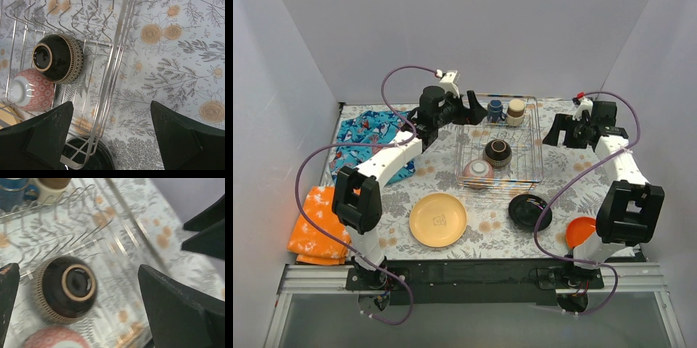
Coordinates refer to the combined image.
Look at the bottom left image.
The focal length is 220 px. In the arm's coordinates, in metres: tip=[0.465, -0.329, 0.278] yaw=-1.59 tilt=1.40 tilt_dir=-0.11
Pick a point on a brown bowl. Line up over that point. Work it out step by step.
Brown bowl: pixel (66, 289)
Going straight down, the gripper lands at: (7, 322)
Gap right in the image ≈ 0.060 m
Gap up in the image ≈ 0.038 m
Image right, in the arm's axes = (cos(yaw), sin(yaw)) = (cos(-1.59), sin(-1.59)) = (-0.019, -1.000)
Image up, in the arm's axes = (-sin(yaw), cos(yaw)) = (1.000, -0.019)
Move = gap right × image right + gap up × image up = 0.060 × (-0.019, -1.000) + 0.038 × (1.000, -0.019) = (0.037, -0.061) m
Goal = tip + move = (0.465, -0.329) + (0.037, -0.061) = (0.502, -0.390) m
Length of the move = √(0.037² + (-0.061)²) = 0.071 m
Lined up before the move (within 0.02 m)? 0.071 ≥ 0.02, so no
